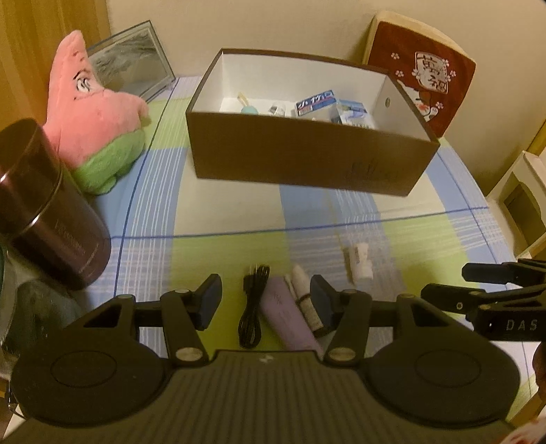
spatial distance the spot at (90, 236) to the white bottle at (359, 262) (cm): 31
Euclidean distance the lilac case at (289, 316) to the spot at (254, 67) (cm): 44
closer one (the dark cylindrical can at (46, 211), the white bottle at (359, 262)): dark cylindrical can
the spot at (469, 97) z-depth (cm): 68
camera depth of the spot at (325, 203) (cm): 37
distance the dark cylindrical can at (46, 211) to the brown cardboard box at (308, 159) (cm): 31
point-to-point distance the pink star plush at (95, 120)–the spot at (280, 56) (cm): 35
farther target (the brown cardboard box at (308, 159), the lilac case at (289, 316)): brown cardboard box
